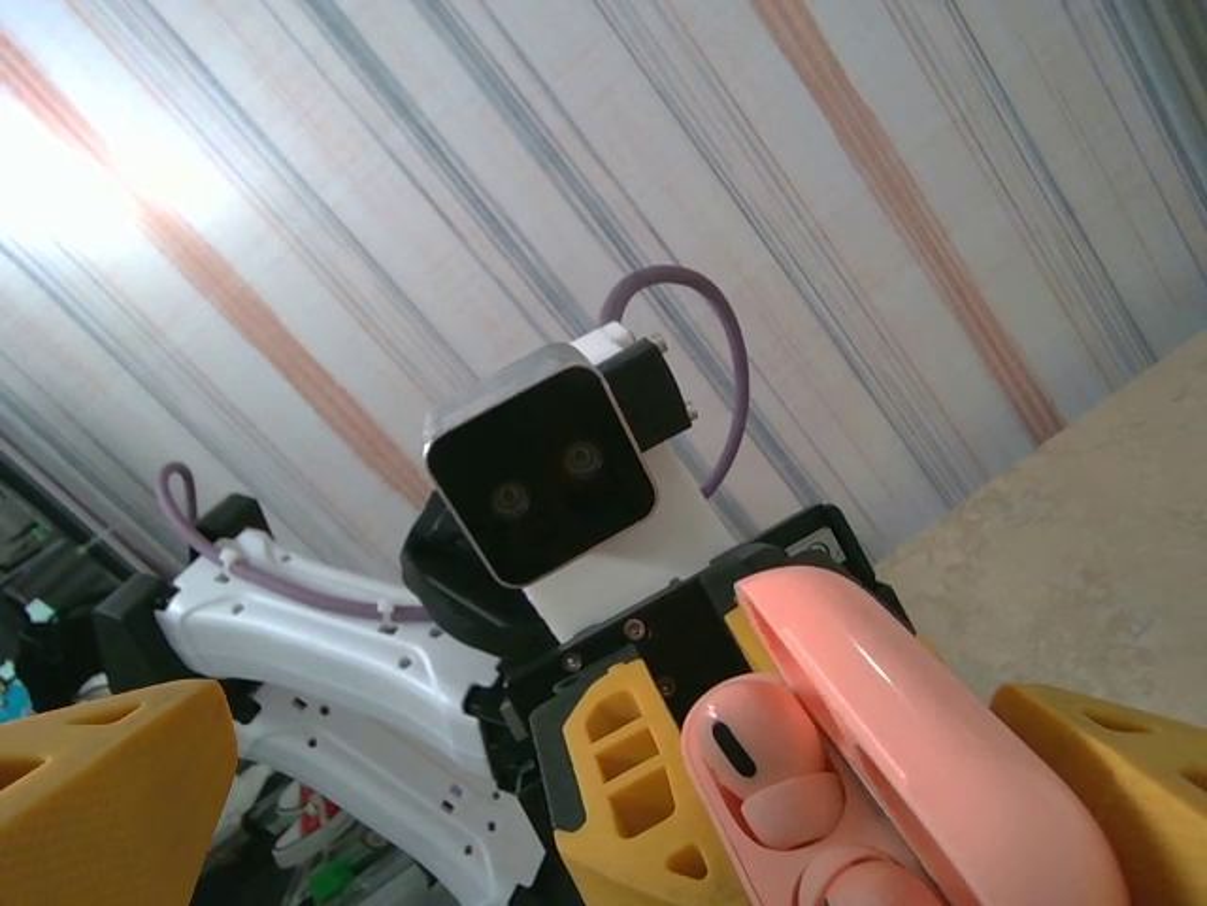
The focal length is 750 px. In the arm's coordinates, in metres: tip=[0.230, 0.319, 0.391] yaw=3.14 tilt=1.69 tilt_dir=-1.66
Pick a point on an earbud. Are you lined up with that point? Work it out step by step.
Earbud: pixel (755, 755)
Where the gripper would land, going straight down: (702, 824)
Error right in the image ≈ 0.011 m
Error up in the image ≈ 0.000 m
Image right, in the arm's axes = (cos(yaw), sin(yaw)) = (cos(3.14), sin(3.14)) = (-1.000, 0.002)
Image up, in the arm's axes = (-sin(yaw), cos(yaw)) = (-0.002, -1.000)
Move = error right · image right + error up · image up = 0.011 · (-1.000, 0.002) + 0.000 · (-0.002, -1.000) = (-0.011, 0.000) m
Target = tip + move = (0.230, 0.319) + (-0.011, 0.000) = (0.219, 0.319) m
Distance to move = √((-0.011)² + 0.000²) = 0.011 m
Lined up (within 0.02 m)? 0.011 < 0.02, so yes
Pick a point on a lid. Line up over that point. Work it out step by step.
Lid: pixel (925, 737)
Where the gripper would land, going straight down: (702, 824)
Error right in the image ≈ 0.032 m
Error up in the image ≈ -0.015 m (measured parallel to the ground, though from here the point appears above the landing spot)
Image right, in the arm's axes = (cos(yaw), sin(yaw)) = (cos(3.14), sin(3.14)) = (-1.000, 0.002)
Image up, in the arm's axes = (-sin(yaw), cos(yaw)) = (-0.002, -1.000)
Move = error right · image right + error up · image up = 0.032 · (-1.000, 0.002) + (-0.015) · (-0.002, -1.000) = (-0.032, 0.015) m
Target = tip + move = (0.230, 0.319) + (-0.032, 0.015) = (0.198, 0.334) m
Distance to move = √((-0.032)² + 0.015²) = 0.035 m
Already lined up (within 0.02 m)? 0.035 ≥ 0.02, so no
